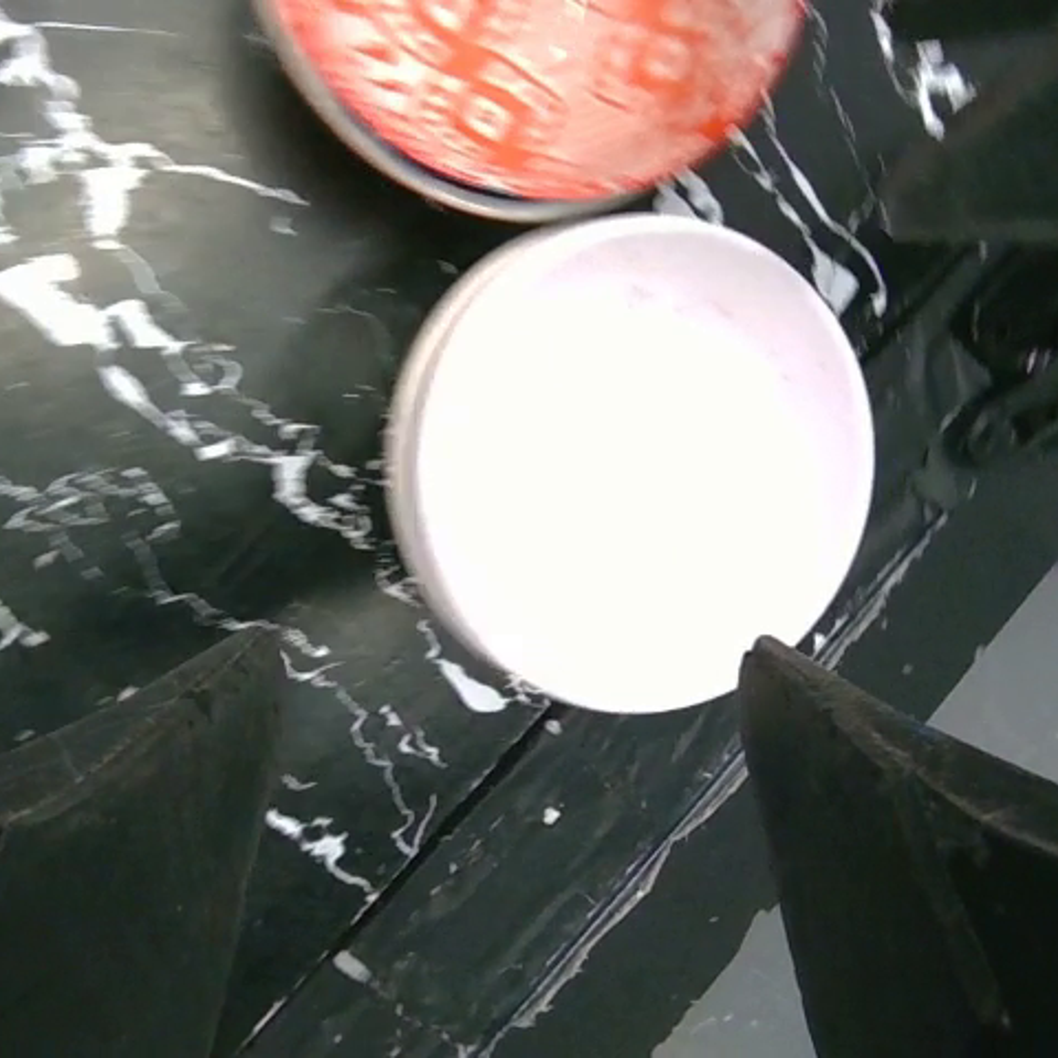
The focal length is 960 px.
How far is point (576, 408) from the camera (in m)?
0.204
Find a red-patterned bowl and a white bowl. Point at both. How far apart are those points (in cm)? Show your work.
Red-patterned bowl: pixel (532, 91), depth ≈ 24.2 cm
White bowl: pixel (631, 463), depth ≈ 21.1 cm
Offset across the image ≈ 10.0 cm
Depth offset = 24.2 − 21.1 = 3.1 cm
Straight-line distance = √(offset across the image² + depth offset²) = √(10.0² + 3.1²) = 10.5 cm
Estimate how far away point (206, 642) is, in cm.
26.4
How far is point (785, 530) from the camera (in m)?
0.226
